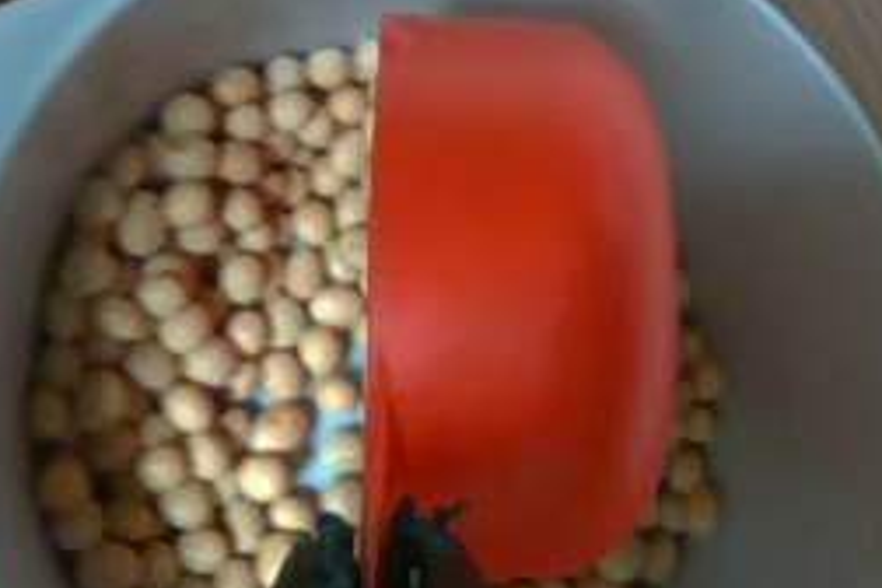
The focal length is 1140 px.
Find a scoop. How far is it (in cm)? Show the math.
Location: (519, 190)
Edge pixels: (516, 576), (529, 23)
Span in pixels = √((529 - 516)² + (576 - 23)²) = 553 px
True span ≈ 5.5 cm
Distance = focal length · true span / span in pixels = 1140 · 5.5 / 553 = 11.3 cm
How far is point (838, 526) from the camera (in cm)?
14.6
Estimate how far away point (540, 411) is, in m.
0.103
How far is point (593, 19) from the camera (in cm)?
15.2
